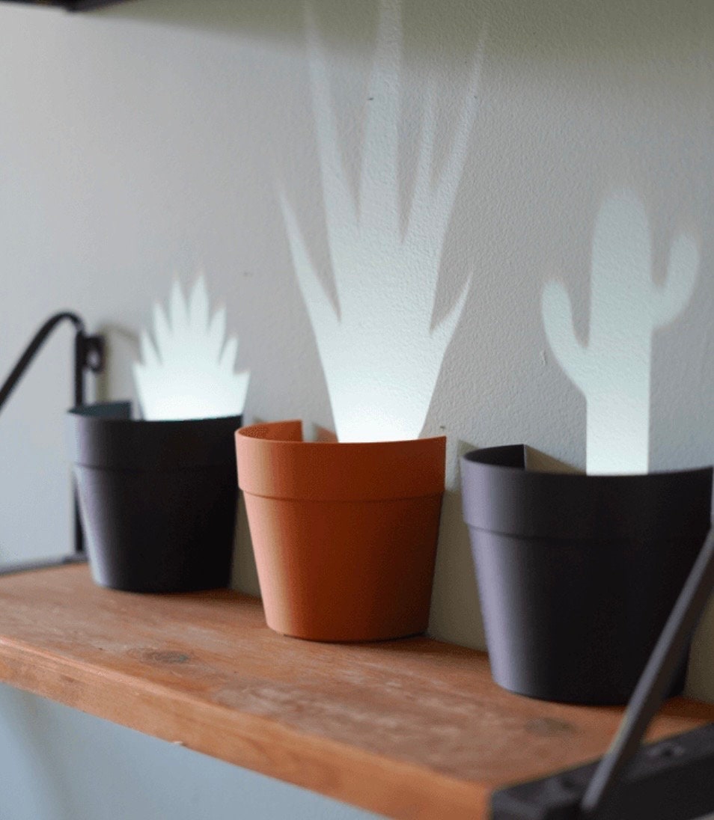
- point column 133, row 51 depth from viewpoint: 119.8 cm.
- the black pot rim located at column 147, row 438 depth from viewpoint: 109.4 cm.
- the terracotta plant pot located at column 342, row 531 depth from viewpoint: 98.1 cm.
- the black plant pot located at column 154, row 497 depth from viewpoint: 110.3 cm.
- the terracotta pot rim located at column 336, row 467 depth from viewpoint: 97.0 cm.
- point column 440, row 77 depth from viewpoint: 100.7 cm.
